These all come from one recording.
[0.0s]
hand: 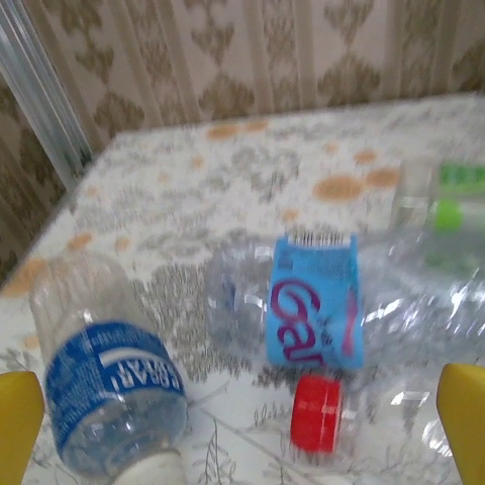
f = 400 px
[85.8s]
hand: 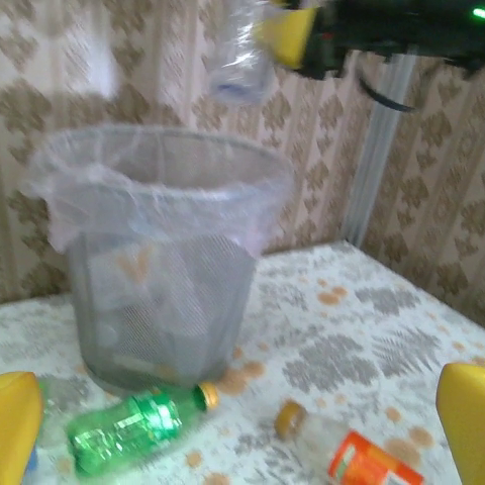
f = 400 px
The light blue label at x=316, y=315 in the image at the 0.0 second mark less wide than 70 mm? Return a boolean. True
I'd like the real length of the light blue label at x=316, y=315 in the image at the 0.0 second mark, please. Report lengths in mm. Maybe 70 mm.
